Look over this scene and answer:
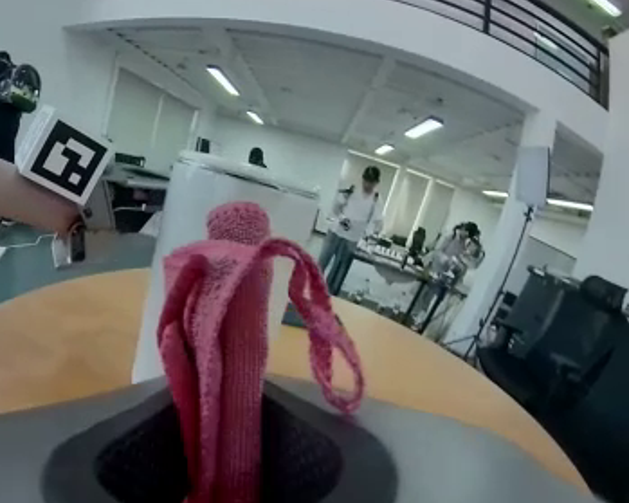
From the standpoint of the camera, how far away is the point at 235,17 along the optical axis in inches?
76.91

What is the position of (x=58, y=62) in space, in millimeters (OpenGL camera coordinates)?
(-2909, 2358, -1869)

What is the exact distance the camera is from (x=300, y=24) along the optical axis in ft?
6.58

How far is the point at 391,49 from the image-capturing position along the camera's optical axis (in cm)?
212.4

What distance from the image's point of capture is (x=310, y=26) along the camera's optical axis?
201.3 cm

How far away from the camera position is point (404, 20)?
6.563ft

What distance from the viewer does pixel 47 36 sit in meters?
1.57

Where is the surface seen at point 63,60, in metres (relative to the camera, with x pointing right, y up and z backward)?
(-2.896, 2.423, -1.935)

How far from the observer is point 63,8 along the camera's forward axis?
1.57 m

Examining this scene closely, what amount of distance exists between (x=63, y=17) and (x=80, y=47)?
479mm

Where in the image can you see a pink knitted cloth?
[231, 325]

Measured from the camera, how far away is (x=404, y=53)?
6.981 feet
